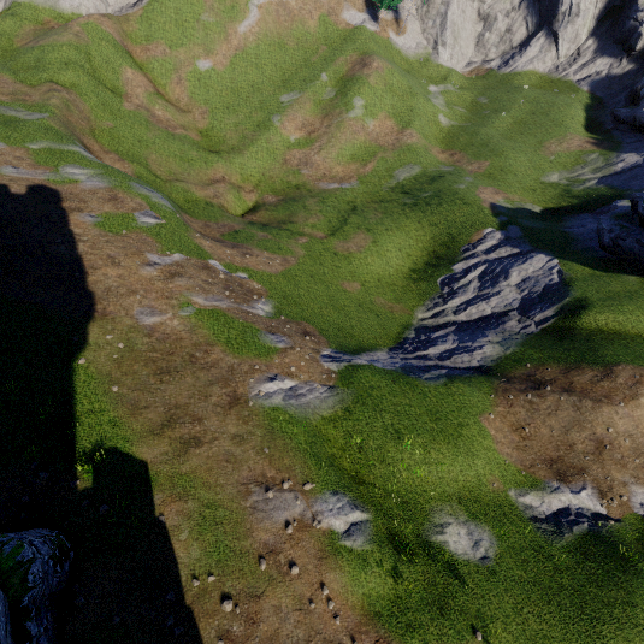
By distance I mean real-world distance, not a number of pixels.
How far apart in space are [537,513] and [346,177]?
132 ft

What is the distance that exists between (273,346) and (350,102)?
136ft

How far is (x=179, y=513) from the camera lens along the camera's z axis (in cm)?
1353

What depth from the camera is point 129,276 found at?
22.2 metres

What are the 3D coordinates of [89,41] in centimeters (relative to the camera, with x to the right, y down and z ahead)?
(-2528, -3043, 4157)

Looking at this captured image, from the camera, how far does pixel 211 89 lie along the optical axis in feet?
161

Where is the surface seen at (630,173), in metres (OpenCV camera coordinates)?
(34.60, -16.64, 43.98)

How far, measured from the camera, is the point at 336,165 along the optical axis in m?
47.8

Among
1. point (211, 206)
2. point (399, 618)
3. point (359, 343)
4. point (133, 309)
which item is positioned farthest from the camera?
point (211, 206)

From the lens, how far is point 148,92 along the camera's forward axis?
146ft

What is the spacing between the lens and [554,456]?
784 inches

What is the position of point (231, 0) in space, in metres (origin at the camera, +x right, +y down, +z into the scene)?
(-12.16, -42.98, 51.56)

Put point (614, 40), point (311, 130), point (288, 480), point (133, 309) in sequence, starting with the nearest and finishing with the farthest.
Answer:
point (288, 480) → point (133, 309) → point (311, 130) → point (614, 40)

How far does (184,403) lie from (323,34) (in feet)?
198

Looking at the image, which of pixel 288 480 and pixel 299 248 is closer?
pixel 288 480

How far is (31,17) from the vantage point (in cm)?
4292

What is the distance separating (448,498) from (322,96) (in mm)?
51552

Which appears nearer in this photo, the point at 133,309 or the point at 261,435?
the point at 261,435

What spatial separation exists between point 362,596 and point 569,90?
7133 cm

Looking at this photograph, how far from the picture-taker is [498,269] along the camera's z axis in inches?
1322

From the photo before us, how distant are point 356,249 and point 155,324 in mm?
21621

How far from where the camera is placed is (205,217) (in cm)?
3666
